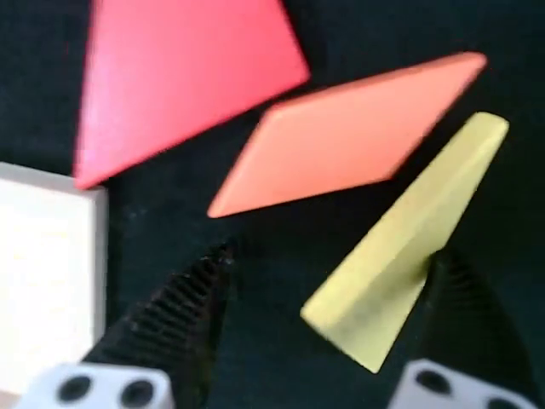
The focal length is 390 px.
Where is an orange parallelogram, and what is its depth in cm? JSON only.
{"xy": [349, 133], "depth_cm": 9.5}
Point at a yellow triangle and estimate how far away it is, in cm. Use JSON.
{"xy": [405, 247], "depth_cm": 9.5}
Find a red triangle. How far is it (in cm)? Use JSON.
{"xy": [180, 77], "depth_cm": 9.0}
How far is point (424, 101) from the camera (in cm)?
9.3
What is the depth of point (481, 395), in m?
0.068
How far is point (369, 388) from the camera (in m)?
0.150
